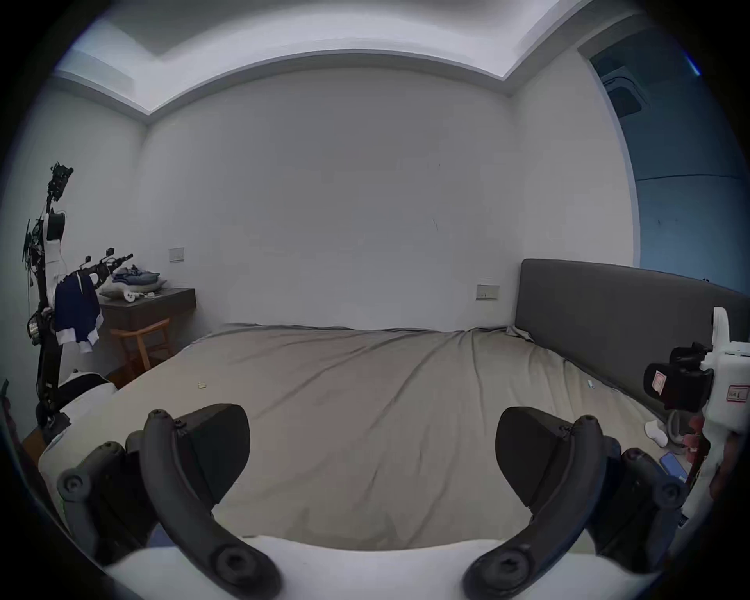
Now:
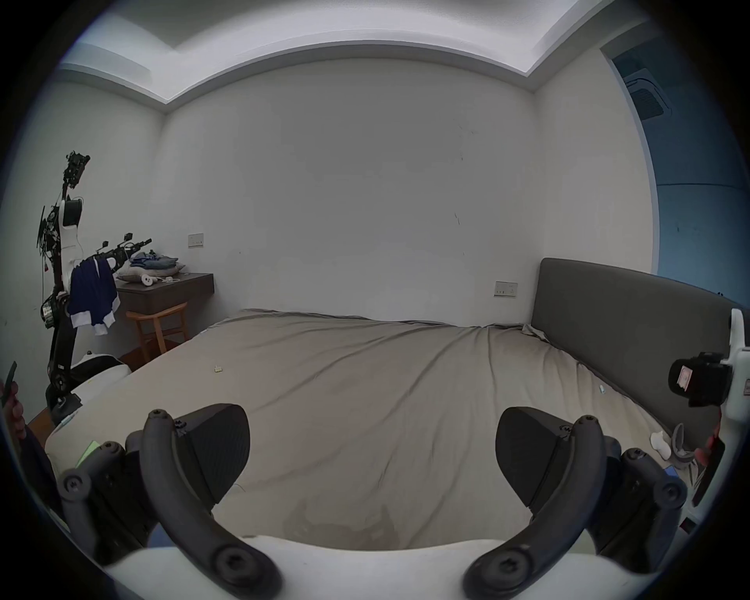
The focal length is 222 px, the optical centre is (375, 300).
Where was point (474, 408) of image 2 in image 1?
[461, 411]
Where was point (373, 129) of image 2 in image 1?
[351, 138]
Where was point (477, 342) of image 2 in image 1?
[461, 346]
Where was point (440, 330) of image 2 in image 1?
[423, 336]
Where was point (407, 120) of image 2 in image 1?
[384, 129]
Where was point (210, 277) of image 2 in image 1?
[192, 291]
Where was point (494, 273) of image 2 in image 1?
[475, 277]
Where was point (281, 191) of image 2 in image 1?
[260, 204]
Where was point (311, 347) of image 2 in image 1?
[295, 359]
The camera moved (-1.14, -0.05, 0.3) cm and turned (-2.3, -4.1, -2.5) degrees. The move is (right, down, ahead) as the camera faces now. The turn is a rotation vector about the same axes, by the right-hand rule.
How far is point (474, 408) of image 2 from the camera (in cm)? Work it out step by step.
Same point in image 1: (461, 411)
Lens distortion: too large to triangulate
Depth ≈ 57.8 cm
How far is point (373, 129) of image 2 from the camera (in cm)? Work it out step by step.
Same point in image 1: (351, 138)
Lens distortion: too large to triangulate
Depth ≈ 108.2 cm
